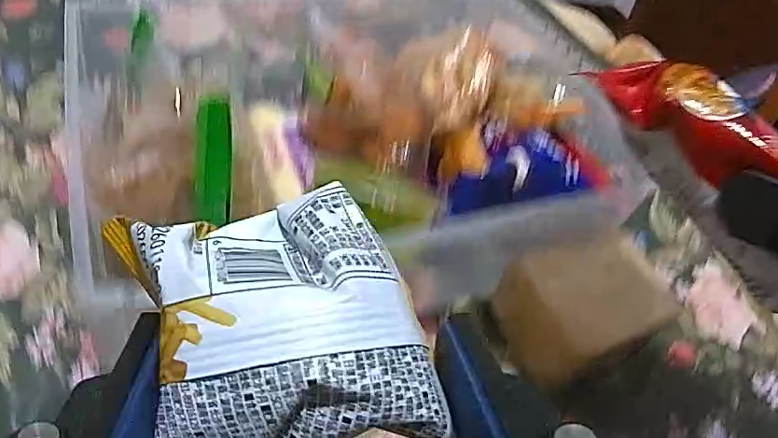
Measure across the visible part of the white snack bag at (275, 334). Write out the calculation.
Physical size ~ 4.9 cm
Endpoints: (158, 355), (415, 311)
Size in pixels = sqrt((415 - 158)**2 + (355 - 311)**2) = 261 px
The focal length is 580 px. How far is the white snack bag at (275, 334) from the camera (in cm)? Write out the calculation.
Distance = focal length * physical size / size in pixels = 580 * 4.9 / 261 = 10.9 cm
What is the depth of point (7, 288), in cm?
22.2
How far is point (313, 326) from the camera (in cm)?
10.1
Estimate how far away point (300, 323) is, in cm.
10.1
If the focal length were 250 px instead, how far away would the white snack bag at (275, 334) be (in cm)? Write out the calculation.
Distance = focal length * physical size / size in pixels = 250 * 4.9 / 261 = 4.7 cm
